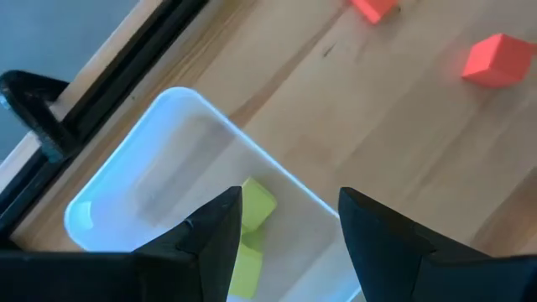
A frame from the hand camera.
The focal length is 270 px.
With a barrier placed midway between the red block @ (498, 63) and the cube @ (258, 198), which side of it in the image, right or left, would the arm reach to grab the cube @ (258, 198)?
Left
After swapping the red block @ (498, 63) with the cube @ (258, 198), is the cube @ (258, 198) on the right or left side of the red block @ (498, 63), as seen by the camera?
Right
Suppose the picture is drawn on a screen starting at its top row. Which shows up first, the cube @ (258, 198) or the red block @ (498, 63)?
The red block
